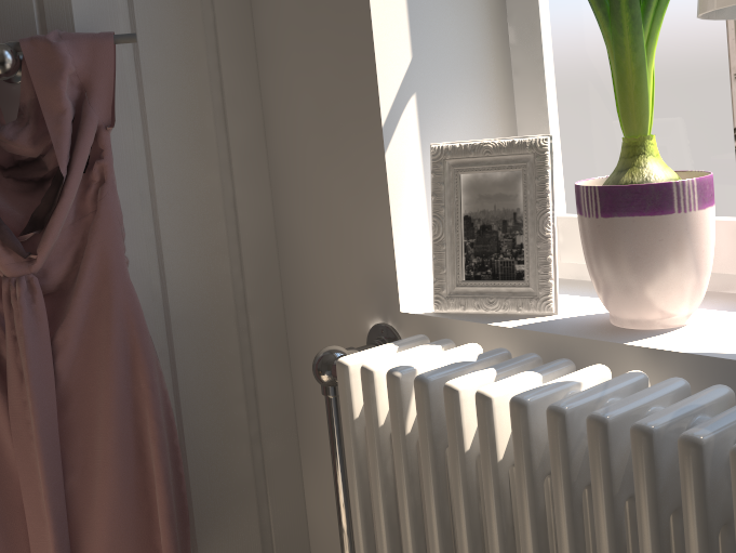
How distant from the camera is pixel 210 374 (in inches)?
57.8

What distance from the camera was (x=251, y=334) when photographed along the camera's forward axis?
4.95ft

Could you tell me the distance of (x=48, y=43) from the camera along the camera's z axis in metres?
1.26

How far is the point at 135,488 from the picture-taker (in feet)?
4.53

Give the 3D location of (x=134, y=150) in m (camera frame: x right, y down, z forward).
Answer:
(-0.33, -0.18, 1.36)

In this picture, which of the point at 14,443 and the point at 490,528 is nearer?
the point at 490,528

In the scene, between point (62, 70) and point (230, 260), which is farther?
point (230, 260)

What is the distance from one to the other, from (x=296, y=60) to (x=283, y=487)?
675mm

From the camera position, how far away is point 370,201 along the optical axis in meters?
1.32

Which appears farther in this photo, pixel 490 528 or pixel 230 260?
pixel 230 260

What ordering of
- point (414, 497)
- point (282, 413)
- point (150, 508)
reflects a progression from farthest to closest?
1. point (282, 413)
2. point (150, 508)
3. point (414, 497)

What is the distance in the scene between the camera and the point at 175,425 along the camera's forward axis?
55.1 inches

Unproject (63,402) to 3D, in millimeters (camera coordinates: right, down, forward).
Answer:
(-423, 172, 1369)

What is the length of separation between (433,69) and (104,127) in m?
0.46

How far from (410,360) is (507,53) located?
53 cm

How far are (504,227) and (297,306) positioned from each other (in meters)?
0.42

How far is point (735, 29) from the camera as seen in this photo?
1.11 meters

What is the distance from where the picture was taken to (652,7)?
1018 millimetres

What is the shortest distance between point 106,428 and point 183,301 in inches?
8.1

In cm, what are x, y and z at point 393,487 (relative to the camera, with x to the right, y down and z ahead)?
(3, 25, 115)

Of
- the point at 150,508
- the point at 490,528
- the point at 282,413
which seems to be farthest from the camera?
the point at 282,413

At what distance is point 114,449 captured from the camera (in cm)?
136

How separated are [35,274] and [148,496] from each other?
13.8 inches
